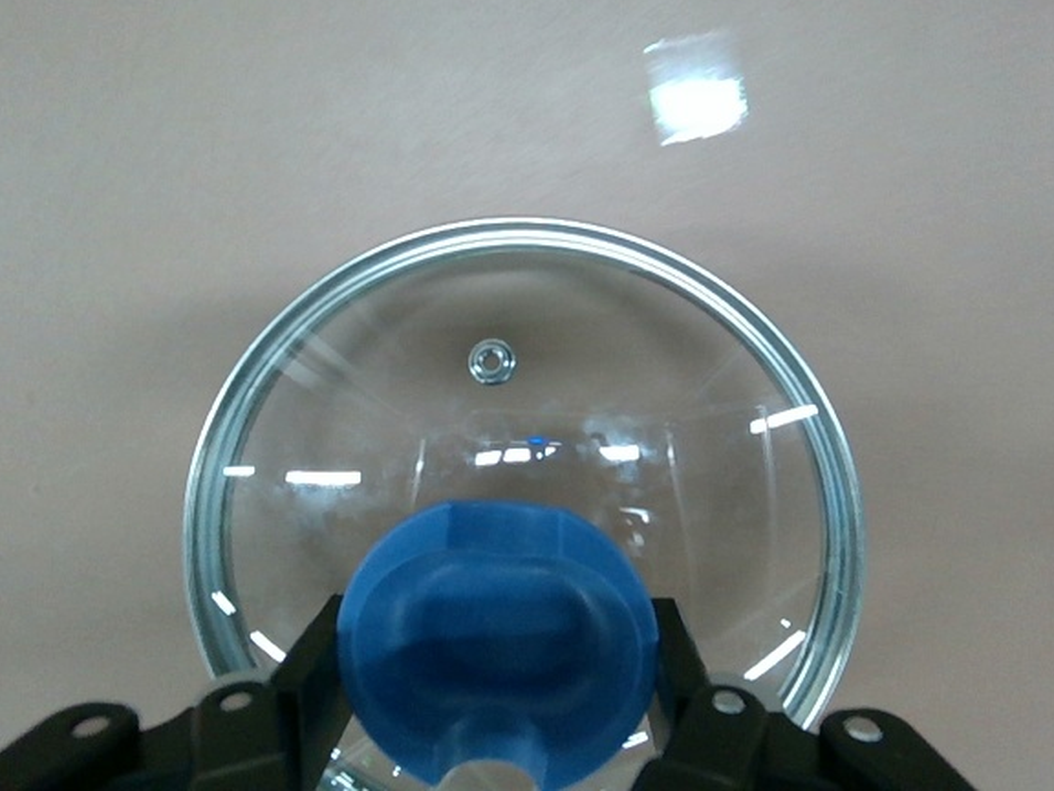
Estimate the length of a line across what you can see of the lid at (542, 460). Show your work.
Actual span ≈ 16.6 cm
Edges: (203, 431), (857, 488)
Span in the image = √((857 − 203)² + (488 − 431)²) = 656 px
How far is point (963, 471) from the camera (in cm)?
24.5
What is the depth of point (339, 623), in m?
0.134
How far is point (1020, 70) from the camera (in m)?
0.220
